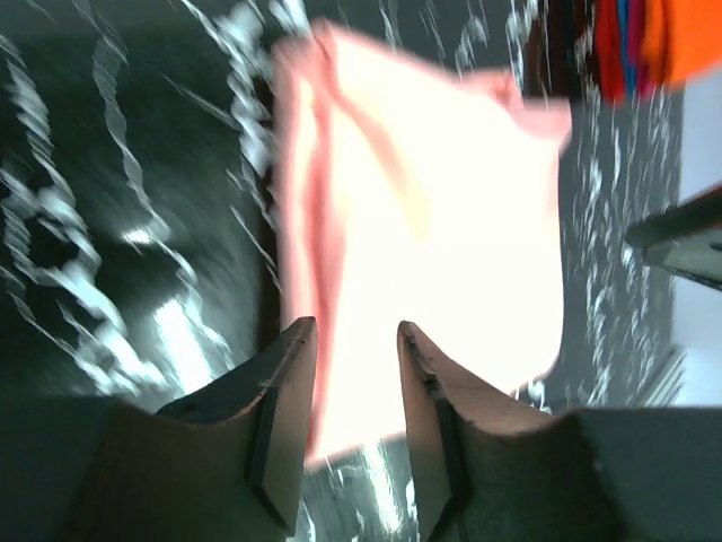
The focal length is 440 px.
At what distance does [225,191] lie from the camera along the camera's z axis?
204 millimetres

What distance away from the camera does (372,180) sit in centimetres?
20.8

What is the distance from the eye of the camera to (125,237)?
18.0 centimetres

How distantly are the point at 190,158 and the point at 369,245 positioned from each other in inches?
3.53

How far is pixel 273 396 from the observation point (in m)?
0.08

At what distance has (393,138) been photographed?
0.21 m

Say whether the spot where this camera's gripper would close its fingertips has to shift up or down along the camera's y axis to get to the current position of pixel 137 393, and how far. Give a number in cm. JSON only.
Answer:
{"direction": "down", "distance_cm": 3.3}

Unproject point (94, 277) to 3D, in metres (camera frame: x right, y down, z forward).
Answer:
(-0.108, 0.001, 0.175)

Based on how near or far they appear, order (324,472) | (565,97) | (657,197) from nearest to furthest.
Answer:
(324,472) < (565,97) < (657,197)

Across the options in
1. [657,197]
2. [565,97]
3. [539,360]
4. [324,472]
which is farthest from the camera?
[657,197]

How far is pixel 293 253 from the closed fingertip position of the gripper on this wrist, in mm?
73

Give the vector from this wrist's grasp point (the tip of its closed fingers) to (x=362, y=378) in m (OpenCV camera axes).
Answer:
(0.002, 0.034, 0.078)

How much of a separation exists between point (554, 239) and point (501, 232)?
70mm

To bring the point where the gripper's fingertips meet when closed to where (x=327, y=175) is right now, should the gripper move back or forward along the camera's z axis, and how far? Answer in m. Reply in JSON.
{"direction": "forward", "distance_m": 0.049}

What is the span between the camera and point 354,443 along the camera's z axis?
23.9cm

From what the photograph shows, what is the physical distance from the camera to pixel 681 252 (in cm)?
26.6

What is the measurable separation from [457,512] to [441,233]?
187mm

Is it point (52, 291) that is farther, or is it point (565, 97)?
point (565, 97)

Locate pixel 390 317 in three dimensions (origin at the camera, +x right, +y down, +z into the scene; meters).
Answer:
(0.015, 0.022, 0.231)

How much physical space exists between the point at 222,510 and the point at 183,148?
165 mm

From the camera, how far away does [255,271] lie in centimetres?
22.0

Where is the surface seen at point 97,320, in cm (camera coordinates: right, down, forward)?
(-10.8, 1.8, 17.8)

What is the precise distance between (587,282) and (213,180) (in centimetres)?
41.0

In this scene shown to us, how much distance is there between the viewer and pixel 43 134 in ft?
0.52

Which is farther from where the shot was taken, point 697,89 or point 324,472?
point 697,89

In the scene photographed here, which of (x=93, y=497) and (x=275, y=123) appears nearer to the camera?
(x=93, y=497)

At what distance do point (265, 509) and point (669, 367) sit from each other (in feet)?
2.75
